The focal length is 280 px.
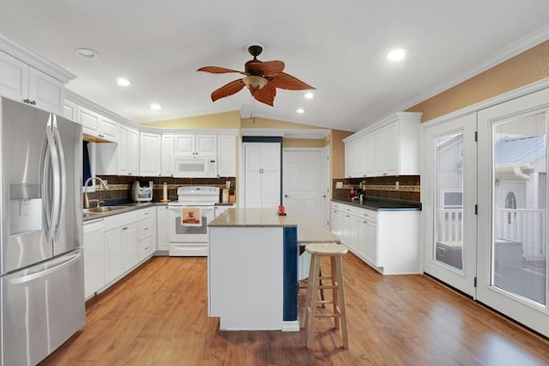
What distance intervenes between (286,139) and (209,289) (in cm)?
504

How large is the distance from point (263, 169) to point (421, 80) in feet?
12.1

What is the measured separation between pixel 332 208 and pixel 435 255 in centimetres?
268

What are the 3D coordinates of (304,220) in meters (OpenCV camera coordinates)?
(0.33, 0.40, 3.02)

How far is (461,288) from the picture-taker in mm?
3048

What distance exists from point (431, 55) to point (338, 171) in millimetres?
3652

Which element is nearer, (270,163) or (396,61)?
(396,61)

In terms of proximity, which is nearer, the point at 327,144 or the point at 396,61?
the point at 396,61

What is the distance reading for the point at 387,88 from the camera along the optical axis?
367 centimetres

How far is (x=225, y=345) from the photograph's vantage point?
6.95ft

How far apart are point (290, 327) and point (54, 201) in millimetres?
1992

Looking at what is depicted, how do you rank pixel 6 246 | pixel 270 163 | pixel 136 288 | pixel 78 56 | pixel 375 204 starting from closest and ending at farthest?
pixel 6 246 → pixel 78 56 → pixel 136 288 → pixel 375 204 → pixel 270 163

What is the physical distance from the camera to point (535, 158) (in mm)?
2291

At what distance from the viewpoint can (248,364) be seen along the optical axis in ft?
6.20

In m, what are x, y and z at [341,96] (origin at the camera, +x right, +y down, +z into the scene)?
(1.00, -1.29, 4.20)

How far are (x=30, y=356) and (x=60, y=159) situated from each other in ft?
4.12

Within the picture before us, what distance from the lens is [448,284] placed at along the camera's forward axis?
3.27 m

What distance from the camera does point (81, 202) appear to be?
2.21 meters

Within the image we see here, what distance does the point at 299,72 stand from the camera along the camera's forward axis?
3409 mm

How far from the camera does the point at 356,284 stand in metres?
3.39

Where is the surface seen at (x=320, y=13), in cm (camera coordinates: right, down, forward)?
(36, -133, 221)

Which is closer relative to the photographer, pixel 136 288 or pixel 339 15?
pixel 339 15

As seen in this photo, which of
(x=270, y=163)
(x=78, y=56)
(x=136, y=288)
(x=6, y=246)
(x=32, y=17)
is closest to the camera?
(x=6, y=246)
